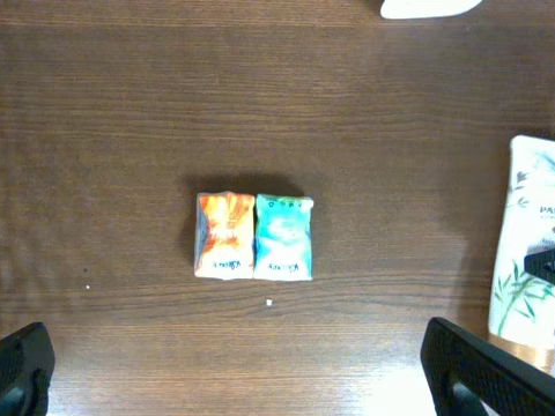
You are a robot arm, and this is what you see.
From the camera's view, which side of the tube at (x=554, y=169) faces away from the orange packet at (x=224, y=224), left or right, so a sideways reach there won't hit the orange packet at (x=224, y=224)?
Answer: right
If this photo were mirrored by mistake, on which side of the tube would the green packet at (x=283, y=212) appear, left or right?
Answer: right
